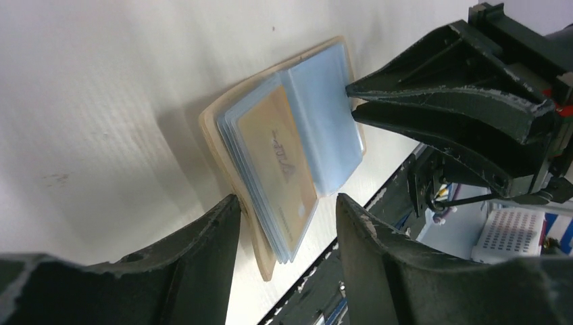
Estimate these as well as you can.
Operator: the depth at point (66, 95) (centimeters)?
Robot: Point (66, 95) sits about 10.9 cm away.
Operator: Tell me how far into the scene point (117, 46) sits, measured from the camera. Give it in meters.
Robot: 0.119 m from the camera.
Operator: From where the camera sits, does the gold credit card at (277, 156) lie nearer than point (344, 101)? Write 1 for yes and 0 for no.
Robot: 1
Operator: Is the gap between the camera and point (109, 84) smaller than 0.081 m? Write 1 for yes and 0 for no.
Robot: 0
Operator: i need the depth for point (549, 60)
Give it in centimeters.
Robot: Its depth is about 14.3 cm.
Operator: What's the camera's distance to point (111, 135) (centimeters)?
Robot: The depth is 12.1 cm.
